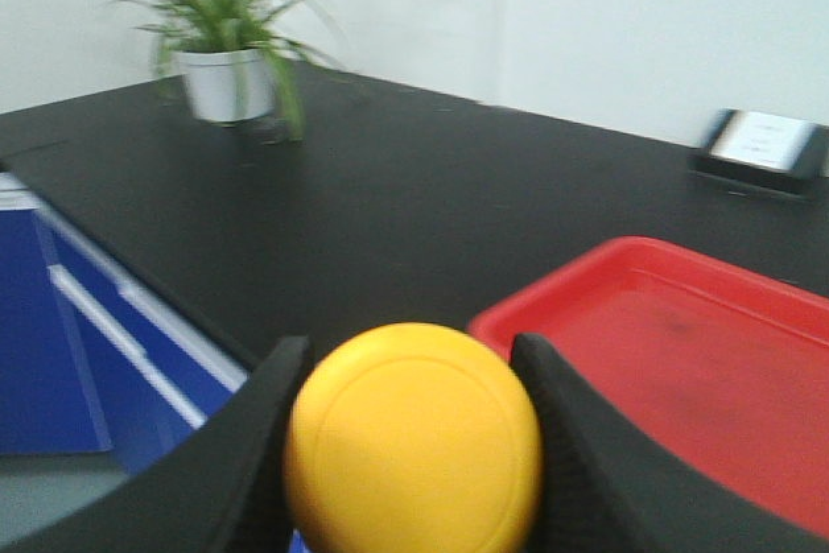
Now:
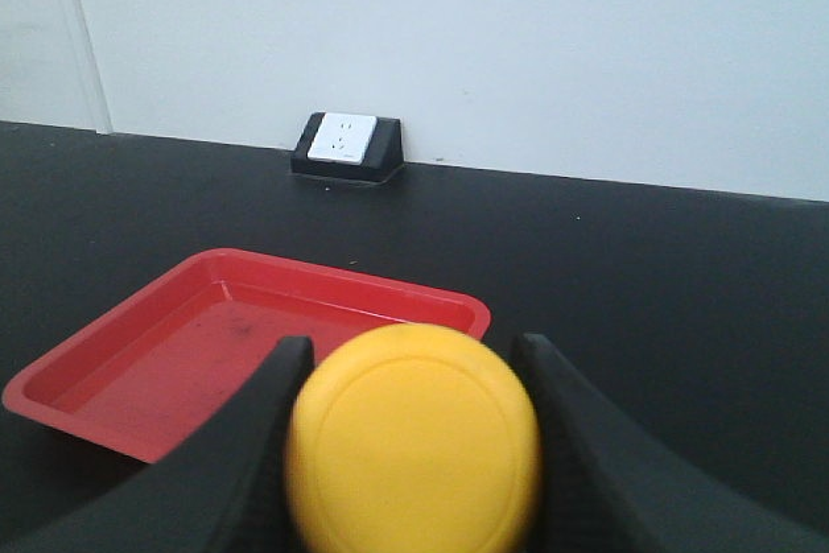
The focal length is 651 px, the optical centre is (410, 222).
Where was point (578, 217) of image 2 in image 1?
out of view
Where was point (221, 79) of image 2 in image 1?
[622, 65]
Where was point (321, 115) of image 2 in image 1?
[739, 113]
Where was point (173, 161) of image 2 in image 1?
[559, 140]
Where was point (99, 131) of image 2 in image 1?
[484, 102]
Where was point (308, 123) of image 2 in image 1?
[716, 119]
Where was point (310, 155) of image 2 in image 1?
[720, 154]
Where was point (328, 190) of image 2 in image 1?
[732, 194]
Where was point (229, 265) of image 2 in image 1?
[652, 256]
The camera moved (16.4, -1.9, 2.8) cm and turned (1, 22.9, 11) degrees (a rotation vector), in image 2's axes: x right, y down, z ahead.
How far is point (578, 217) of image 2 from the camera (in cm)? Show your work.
Same point in image 1: out of view, so can't triangulate
Depth: about 81.2 cm
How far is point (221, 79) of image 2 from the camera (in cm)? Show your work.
Same point in image 1: (622, 65)
Lens distortion: small
With the camera's turn undone = (622, 65) rotated by (-1, -22.9, -11) degrees = (325, 71)
Shift in x = 325 - 221 = 104 px
Pixels from centre = 325 - 410 = -85 px
Depth = (focal length * move right - pixels from centre * move ahead) / shift = (651 * 16.4 - (-85) * 2.8) / 104 = (10676.4 - (-238)) / 104 = 10914.4 / 104 = 104.9 cm
